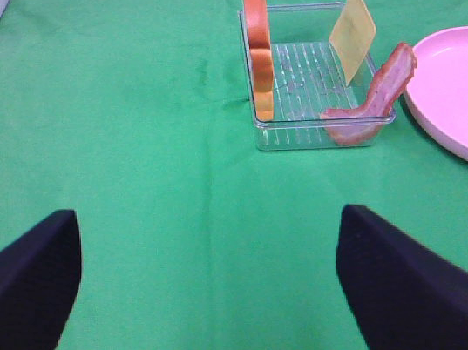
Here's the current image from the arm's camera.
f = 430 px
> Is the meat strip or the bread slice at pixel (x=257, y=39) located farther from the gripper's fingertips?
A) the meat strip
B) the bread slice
A
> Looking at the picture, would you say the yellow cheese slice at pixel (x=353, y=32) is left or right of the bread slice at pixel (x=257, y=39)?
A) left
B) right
B
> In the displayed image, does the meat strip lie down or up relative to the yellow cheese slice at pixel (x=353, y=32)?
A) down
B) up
A
